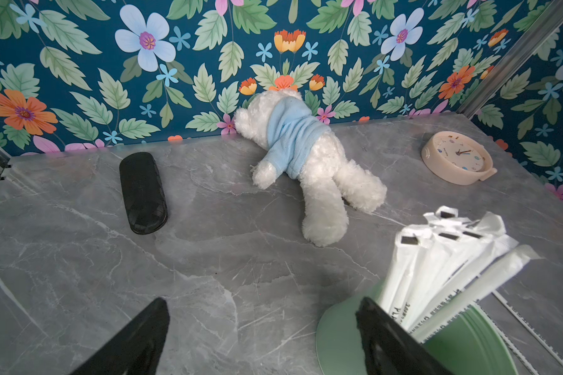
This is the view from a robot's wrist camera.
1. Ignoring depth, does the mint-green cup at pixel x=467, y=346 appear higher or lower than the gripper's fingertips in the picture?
The mint-green cup at pixel x=467, y=346 is lower in the picture.
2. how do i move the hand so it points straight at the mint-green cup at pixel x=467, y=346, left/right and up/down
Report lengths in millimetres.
About 161 mm right and 92 mm down.
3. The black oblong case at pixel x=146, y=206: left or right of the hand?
Looks like left.
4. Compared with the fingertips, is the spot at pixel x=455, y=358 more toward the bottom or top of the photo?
The spot at pixel x=455, y=358 is closer to the bottom edge than the fingertips.
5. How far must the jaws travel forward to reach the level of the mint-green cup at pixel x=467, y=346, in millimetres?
About 34 mm, forward only.
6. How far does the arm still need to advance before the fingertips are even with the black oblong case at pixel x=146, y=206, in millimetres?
Roughly 233 mm ahead of the tips.
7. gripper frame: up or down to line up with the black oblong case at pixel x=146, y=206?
Move the gripper down.
